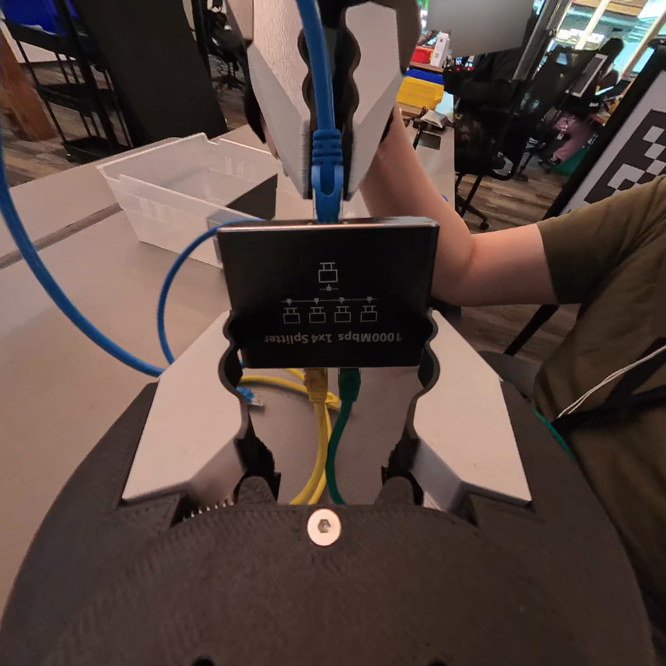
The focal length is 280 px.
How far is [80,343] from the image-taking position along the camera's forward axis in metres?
0.292

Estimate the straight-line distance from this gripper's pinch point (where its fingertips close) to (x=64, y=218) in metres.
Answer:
0.522

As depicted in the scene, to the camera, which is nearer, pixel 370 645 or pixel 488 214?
pixel 370 645

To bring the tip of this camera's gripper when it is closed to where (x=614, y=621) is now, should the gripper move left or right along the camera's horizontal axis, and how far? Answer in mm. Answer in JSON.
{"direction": "right", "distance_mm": 44}

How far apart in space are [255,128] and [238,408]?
0.149 metres

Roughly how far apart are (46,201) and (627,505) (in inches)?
32.59

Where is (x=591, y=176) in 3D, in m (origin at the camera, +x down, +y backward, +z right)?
(-0.314, -0.558, 0.517)

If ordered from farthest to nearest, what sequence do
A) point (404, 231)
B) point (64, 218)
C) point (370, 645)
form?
point (64, 218)
point (404, 231)
point (370, 645)

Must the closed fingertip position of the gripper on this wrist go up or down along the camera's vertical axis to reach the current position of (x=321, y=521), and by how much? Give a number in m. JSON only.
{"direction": "down", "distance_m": 0.050}

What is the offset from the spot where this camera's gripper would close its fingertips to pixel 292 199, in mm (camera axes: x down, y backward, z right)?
(-229, -355, -72)

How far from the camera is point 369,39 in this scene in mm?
123

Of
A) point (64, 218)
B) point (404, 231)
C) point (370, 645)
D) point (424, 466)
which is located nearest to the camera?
point (370, 645)

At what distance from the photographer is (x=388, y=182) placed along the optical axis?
27.2 cm

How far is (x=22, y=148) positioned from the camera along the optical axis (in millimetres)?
2049

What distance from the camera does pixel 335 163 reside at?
105 mm

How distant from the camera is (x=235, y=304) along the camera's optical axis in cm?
11.4

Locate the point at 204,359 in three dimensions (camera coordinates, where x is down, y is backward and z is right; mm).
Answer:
(9, -97, -45)

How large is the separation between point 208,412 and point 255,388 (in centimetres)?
22.2

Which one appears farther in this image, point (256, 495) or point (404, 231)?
point (404, 231)

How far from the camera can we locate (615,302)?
0.986 ft

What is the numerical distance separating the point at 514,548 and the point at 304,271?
0.096 m

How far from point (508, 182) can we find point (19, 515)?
432.2 centimetres

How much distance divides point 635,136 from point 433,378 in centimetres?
73.3

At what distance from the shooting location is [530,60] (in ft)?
4.182

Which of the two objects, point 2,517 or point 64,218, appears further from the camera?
point 64,218

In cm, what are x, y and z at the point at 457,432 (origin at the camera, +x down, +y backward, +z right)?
(2.5, -7.1, 3.2)

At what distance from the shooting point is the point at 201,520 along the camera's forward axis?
0.168 feet
